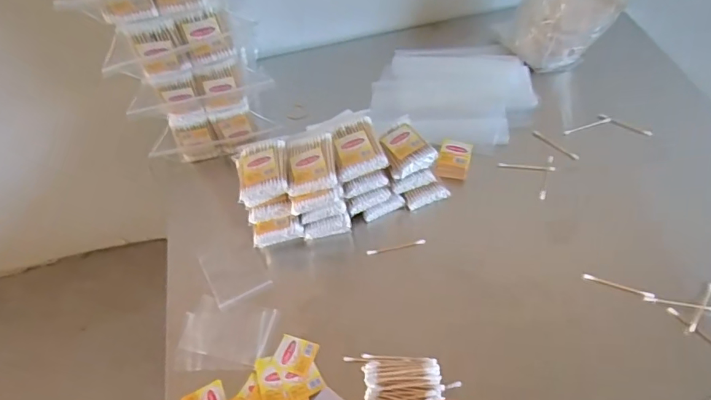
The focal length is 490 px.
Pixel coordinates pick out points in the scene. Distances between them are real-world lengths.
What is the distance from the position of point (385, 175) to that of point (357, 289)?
14.5 centimetres

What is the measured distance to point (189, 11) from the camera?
20.87 inches

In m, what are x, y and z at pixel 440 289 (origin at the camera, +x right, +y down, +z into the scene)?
(0.097, 0.103, 0.558)

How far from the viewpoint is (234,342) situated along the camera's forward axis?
0.541 metres

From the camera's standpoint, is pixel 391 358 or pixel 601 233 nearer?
pixel 391 358

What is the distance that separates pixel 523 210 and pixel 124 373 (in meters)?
0.866

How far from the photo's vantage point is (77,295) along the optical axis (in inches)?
42.03

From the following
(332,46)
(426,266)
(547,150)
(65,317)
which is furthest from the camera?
(65,317)

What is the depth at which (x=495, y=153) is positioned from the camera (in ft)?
2.161

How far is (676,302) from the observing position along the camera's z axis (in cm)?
52.8

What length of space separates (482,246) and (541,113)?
31.3 centimetres

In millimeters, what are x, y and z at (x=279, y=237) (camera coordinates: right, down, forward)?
(-89, 44, 568)

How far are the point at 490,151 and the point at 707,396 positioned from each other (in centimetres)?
35.5

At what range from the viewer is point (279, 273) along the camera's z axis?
0.599 metres

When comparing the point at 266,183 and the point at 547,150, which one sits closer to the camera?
the point at 266,183

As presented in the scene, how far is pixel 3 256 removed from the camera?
1116 mm

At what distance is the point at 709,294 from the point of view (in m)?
0.531

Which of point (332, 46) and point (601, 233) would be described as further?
point (332, 46)

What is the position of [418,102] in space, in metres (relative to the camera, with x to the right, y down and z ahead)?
(0.092, -0.142, 0.710)

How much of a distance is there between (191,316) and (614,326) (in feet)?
1.541

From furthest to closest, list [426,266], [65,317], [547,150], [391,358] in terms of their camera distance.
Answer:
[65,317] → [547,150] → [426,266] → [391,358]

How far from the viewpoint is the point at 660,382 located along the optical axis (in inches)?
19.07

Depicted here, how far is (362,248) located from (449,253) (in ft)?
0.347
